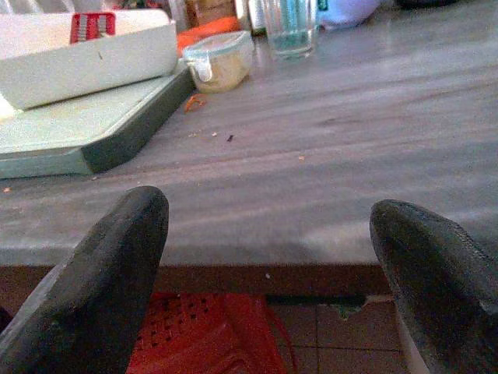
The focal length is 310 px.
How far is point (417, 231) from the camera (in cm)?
7.8
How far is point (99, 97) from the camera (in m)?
0.333
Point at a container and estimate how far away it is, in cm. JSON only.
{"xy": [220, 60], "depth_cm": 32.6}
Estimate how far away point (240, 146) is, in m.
0.227
